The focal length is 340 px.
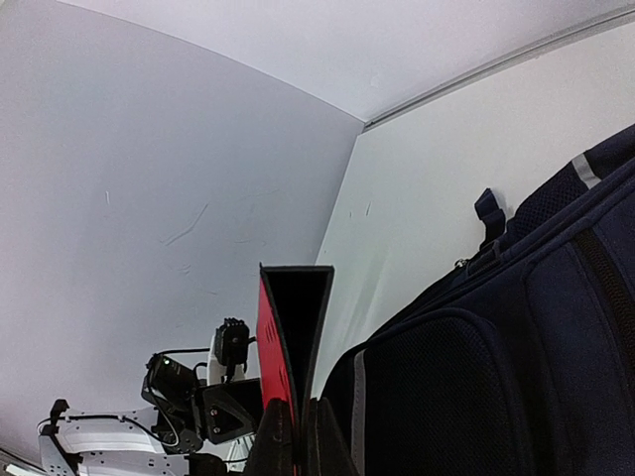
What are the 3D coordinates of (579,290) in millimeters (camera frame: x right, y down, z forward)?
(110, 21, 109)

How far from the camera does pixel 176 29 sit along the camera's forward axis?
594mm

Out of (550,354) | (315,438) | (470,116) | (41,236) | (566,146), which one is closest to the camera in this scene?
(315,438)

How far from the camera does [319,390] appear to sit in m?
0.52

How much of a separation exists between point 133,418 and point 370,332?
1.226ft

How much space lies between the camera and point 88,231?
581 millimetres

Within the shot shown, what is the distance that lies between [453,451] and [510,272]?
9.1cm

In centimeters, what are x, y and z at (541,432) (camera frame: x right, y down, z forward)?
(9.2, 7.8, 10.0)

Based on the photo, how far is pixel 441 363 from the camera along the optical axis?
0.15 meters

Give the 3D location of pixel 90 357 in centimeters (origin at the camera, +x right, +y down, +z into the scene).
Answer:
(-45.5, 24.6, 58.0)

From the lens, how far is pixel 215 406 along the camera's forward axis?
0.32 meters

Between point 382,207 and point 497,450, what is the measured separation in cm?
46.1

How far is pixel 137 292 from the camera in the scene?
2.031 ft

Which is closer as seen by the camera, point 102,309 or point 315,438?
point 315,438

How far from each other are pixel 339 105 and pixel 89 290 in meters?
0.67

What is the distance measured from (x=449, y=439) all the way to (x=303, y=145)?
0.68m

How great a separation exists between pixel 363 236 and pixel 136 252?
1.436 feet

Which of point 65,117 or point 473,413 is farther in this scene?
point 65,117

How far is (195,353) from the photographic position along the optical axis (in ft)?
2.16

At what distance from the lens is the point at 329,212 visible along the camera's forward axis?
29.95 inches

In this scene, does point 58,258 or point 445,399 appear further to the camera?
point 58,258

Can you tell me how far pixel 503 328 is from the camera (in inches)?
5.34

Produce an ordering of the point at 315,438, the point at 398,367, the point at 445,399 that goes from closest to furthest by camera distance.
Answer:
the point at 315,438
the point at 445,399
the point at 398,367
